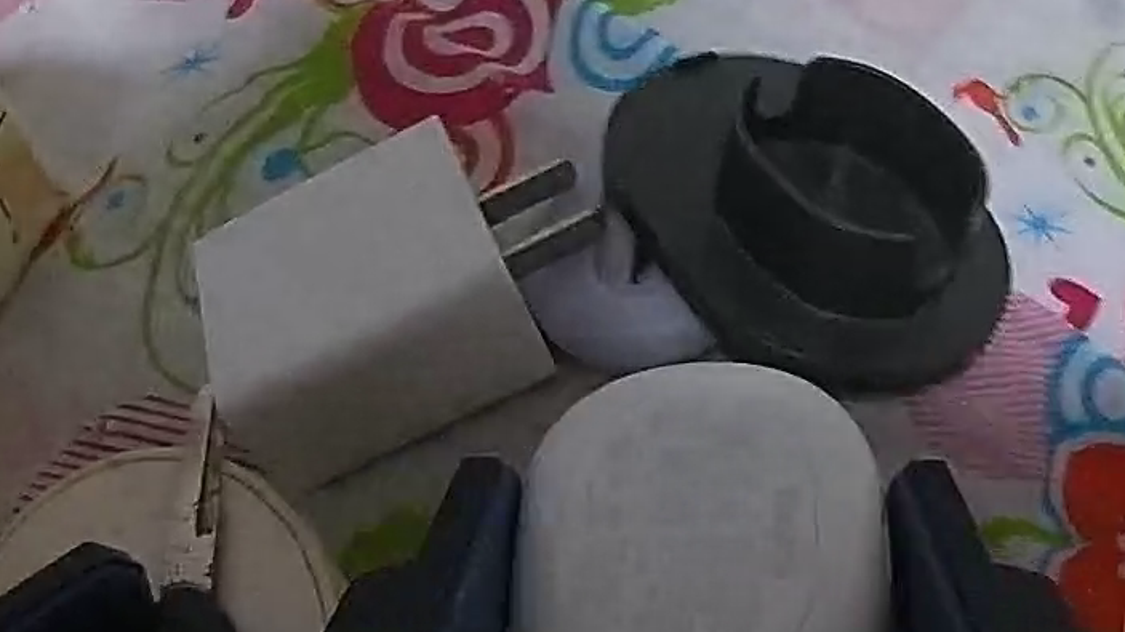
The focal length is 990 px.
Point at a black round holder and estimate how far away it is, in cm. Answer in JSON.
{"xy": [808, 232], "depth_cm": 13.0}
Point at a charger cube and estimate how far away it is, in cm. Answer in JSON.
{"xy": [368, 320], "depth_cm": 12.5}
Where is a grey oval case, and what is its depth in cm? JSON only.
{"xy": [712, 616], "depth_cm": 9.9}
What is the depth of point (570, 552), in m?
0.10
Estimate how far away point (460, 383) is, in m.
0.14
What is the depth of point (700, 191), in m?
0.15
